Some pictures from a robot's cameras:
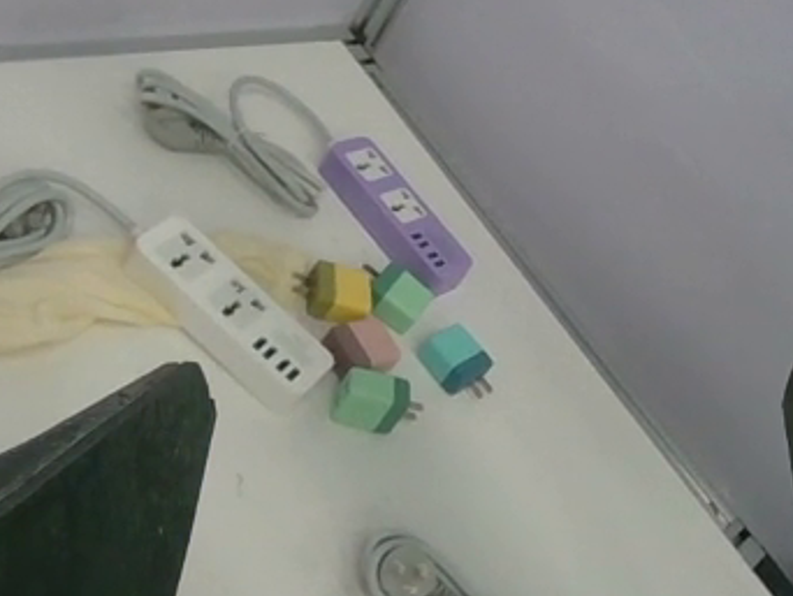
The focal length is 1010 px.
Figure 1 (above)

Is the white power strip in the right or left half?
left
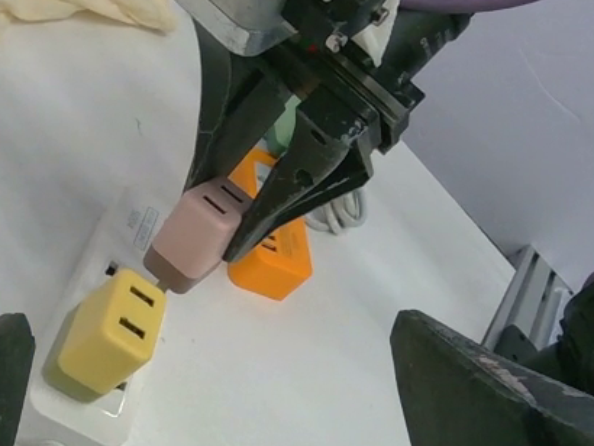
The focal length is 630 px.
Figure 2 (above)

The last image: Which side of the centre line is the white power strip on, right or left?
left
